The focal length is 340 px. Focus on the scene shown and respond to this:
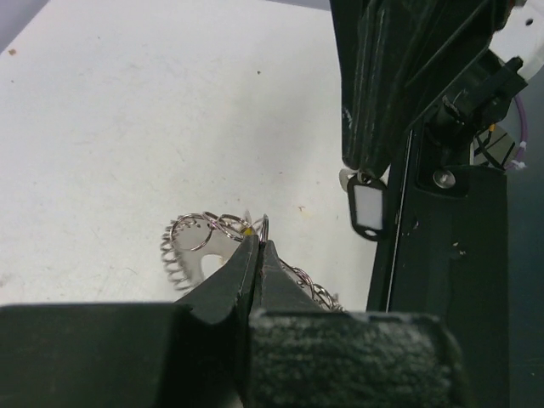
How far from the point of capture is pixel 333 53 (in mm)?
584

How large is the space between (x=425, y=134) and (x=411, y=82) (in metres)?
0.412

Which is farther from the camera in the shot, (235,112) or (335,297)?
(235,112)

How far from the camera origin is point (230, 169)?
0.483m

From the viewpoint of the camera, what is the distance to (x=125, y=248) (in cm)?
43.3

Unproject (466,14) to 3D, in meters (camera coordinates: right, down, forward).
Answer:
(0.074, -0.073, 0.125)

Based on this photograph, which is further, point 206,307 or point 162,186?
point 162,186

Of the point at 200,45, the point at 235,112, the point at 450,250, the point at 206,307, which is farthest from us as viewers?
the point at 200,45

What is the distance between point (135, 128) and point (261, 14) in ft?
1.085

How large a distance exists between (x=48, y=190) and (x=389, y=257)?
480 mm

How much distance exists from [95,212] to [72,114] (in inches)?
7.58

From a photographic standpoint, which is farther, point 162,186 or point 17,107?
point 17,107

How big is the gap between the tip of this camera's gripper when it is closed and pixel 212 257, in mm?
303

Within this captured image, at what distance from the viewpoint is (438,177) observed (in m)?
0.465

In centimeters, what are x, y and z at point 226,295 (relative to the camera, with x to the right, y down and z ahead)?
(-1.1, 2.2, 8.4)

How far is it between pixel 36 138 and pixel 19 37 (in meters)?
0.252

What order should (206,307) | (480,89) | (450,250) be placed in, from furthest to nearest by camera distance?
(450,250) > (480,89) > (206,307)

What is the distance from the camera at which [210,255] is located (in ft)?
1.458

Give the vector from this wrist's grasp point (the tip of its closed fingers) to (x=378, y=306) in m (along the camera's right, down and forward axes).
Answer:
(0.135, 0.101, 0.251)

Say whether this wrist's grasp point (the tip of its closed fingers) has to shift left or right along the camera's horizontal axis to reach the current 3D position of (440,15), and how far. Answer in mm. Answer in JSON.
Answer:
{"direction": "right", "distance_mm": 68}

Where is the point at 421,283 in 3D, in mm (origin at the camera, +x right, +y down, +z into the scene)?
(186, 93, 409)

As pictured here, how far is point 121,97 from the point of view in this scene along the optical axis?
547 millimetres

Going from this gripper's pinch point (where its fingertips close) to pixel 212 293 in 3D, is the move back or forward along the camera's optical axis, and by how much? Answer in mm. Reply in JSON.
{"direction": "back", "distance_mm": 64}

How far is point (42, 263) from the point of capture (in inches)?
16.78

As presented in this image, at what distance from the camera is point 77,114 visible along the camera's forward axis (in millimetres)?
533

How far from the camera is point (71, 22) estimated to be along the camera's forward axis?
0.631m

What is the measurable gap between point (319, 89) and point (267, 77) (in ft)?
0.294
